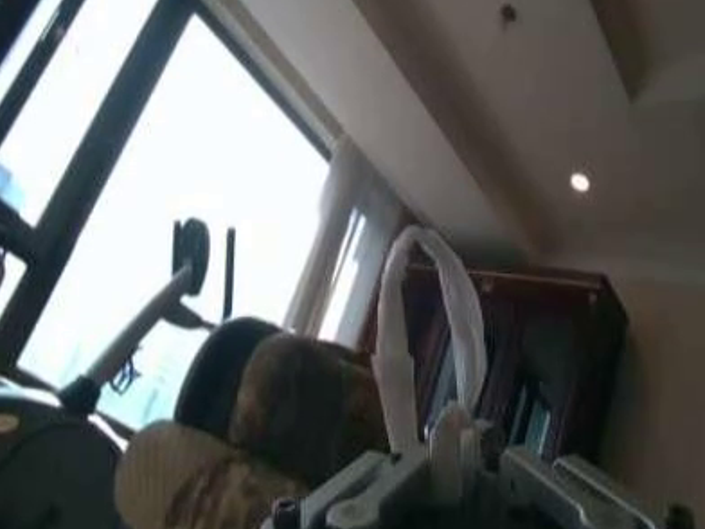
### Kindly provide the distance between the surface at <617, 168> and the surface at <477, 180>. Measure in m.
It's about 0.795 meters.

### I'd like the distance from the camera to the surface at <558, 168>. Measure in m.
Roughly 3.290 meters.

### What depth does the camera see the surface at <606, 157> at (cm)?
I'd estimate 299.6 centimeters.

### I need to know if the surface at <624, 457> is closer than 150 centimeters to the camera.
no

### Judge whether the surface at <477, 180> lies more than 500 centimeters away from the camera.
no

